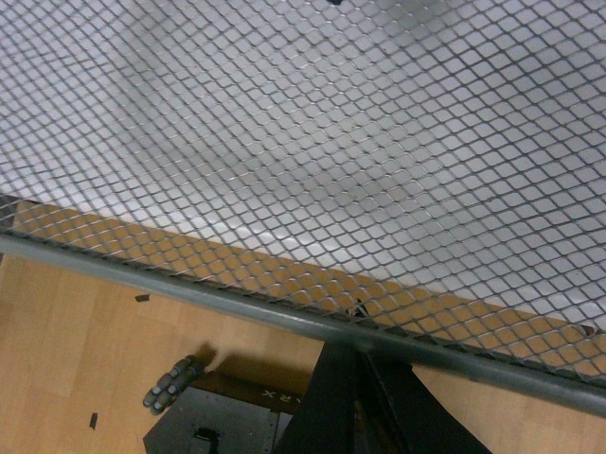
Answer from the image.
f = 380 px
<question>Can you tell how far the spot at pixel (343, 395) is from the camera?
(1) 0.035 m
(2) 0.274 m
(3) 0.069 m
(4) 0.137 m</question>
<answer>3</answer>
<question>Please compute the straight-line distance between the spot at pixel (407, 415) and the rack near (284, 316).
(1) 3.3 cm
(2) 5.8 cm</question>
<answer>1</answer>
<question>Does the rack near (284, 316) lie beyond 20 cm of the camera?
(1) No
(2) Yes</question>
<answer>1</answer>
